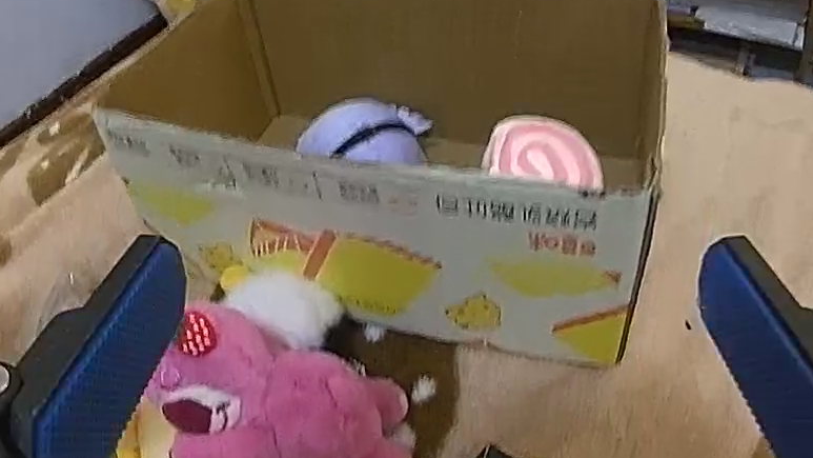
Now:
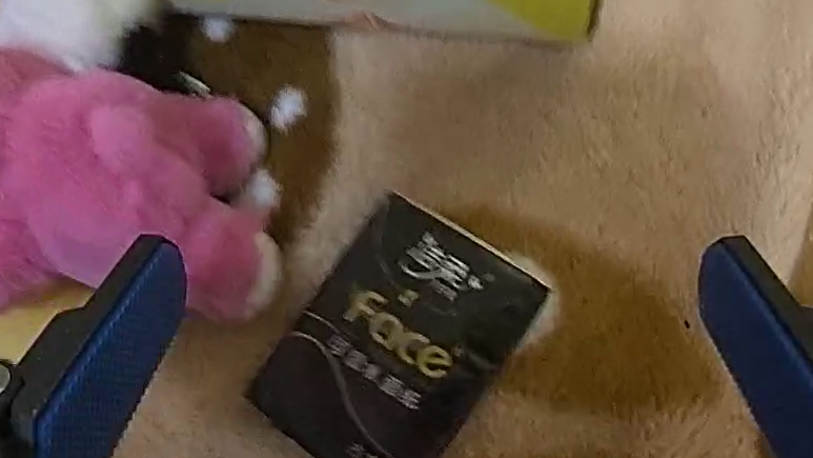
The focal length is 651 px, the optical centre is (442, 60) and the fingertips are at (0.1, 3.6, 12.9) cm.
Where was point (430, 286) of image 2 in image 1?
out of view
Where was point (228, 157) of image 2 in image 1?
[389, 413]
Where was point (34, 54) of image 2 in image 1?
[268, 331]
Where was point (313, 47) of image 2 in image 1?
[443, 355]
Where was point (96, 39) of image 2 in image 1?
[311, 330]
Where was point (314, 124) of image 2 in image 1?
[441, 401]
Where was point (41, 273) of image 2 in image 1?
out of view
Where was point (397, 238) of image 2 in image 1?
out of view
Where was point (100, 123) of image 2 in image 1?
[337, 384]
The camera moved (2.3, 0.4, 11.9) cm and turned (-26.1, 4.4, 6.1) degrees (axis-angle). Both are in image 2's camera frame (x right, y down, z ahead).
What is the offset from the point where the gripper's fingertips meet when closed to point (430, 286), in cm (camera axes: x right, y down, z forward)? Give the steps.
Match in image 1: out of view, so can't triangulate
Depth ≈ 14.0 cm
Right of the camera ≈ -0.3 cm
Down from the camera ≈ 5.1 cm
Offset = (right, down, depth) - fingertips = (-0.3, 5.1, 14.0) - (0.1, 3.6, 12.9) = (-0.4, 1.5, 1.1) cm
Between the fingers? maybe
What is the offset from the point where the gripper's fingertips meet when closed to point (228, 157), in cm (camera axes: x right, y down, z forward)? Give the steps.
Match in image 1: (389, 413)
Lens distortion: too large to triangulate
Depth ≈ 16.4 cm
Right of the camera ≈ -5.6 cm
Down from the camera ≈ 2.6 cm
Offset = (right, down, depth) - fingertips = (-5.6, 2.6, 16.4) - (0.1, 3.6, 12.9) = (-5.7, -1.0, 3.5) cm
Between the fingers? no
